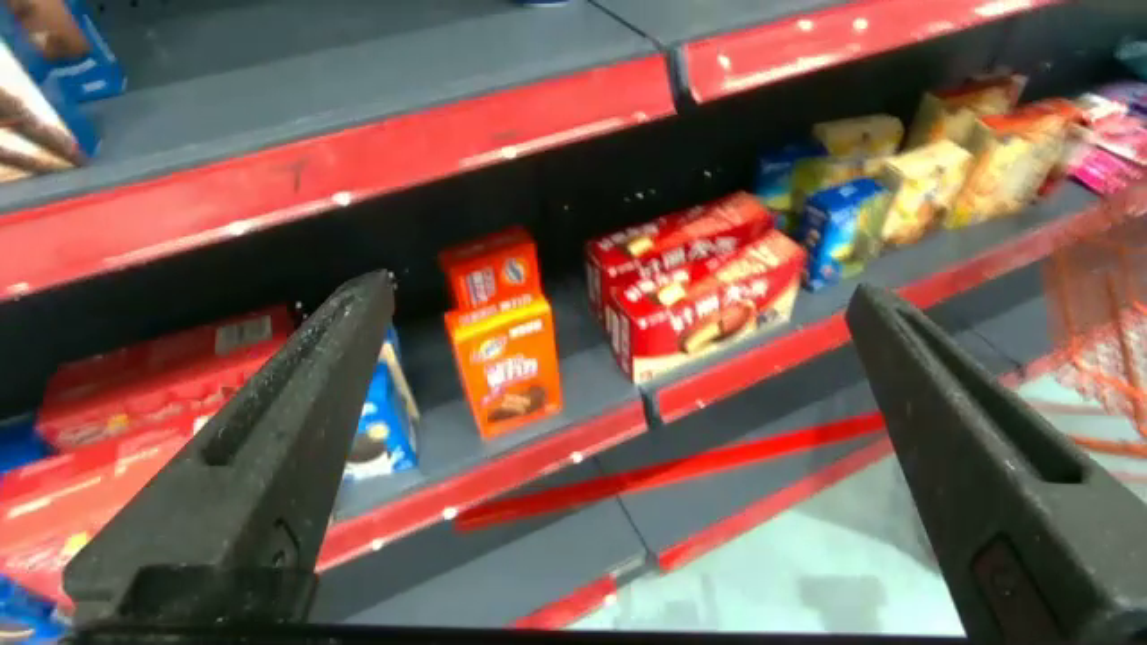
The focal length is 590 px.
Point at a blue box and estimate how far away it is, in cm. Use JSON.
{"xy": [846, 208], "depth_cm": 73.3}
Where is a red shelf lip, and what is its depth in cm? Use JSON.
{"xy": [94, 233], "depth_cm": 33.1}
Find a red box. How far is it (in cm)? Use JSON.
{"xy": [678, 321], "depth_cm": 67.9}
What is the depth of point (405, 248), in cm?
78.0
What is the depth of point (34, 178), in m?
0.34
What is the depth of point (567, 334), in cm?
77.8
